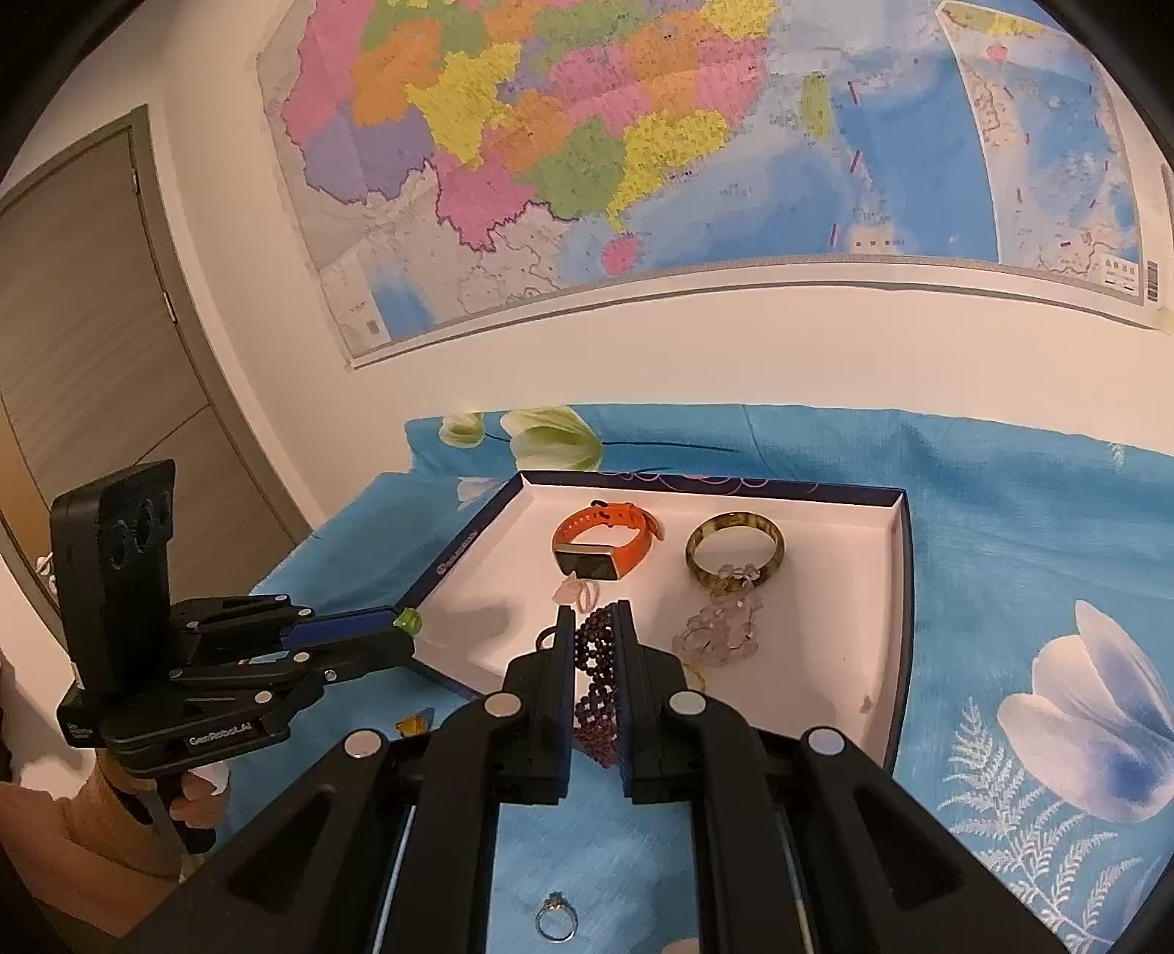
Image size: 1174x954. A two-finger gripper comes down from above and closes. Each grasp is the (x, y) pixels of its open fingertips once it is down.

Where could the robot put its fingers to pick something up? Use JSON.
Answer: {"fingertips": [[549, 553], [656, 555]]}

